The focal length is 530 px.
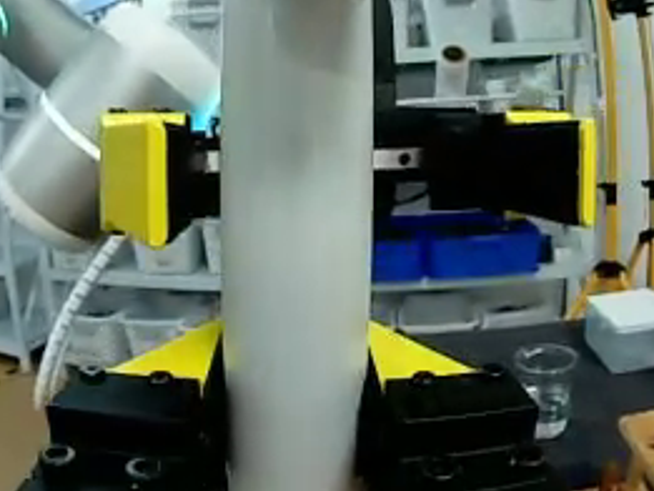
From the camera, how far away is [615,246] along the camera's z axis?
67.97 inches

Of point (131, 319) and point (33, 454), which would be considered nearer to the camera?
point (33, 454)

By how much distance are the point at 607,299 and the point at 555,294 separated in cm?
175.3

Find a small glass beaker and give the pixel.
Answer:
(550, 384)

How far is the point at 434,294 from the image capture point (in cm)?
220.0

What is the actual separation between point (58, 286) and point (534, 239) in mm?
2136

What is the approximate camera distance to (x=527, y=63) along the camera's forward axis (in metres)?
1.957

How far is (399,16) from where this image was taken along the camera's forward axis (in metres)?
1.902

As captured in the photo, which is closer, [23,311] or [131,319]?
[131,319]

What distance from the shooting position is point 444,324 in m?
2.183

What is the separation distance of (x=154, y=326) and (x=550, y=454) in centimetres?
189.2

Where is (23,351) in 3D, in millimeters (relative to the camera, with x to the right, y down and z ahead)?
(-1465, 596, 2282)

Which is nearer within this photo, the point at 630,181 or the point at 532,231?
the point at 532,231

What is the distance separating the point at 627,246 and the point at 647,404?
6.880 ft

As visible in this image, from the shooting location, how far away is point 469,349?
2.402ft

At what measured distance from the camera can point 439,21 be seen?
5.903ft

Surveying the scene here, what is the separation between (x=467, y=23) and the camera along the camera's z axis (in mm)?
1783

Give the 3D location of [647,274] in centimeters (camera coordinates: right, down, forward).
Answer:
(132.6, 18.4, 191.7)

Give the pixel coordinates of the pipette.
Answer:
(299, 229)
